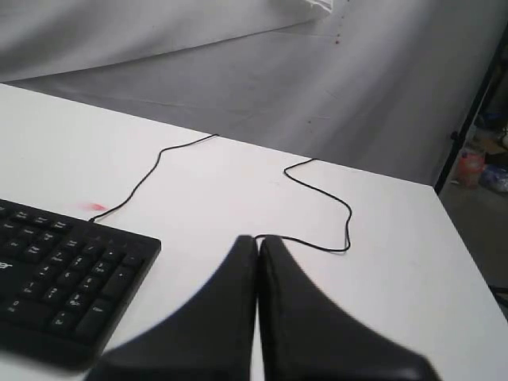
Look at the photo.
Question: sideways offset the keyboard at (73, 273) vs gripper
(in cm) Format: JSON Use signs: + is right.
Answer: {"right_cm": -15.1}

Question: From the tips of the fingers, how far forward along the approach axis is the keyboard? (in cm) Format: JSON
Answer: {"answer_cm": 18.3}

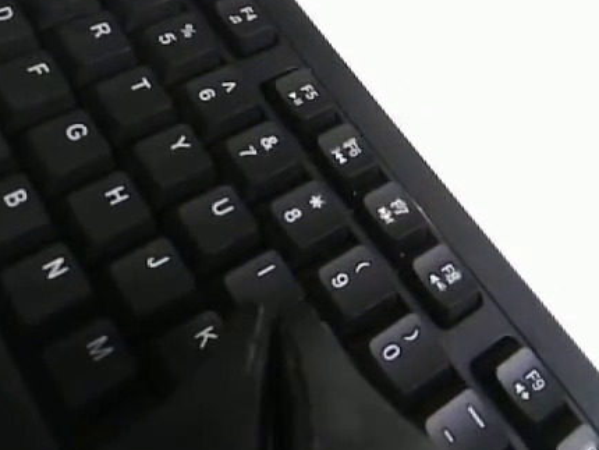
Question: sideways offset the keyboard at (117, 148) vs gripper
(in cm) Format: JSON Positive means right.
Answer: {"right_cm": -3.5}

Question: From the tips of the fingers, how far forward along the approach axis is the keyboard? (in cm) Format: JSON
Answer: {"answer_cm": 5.5}

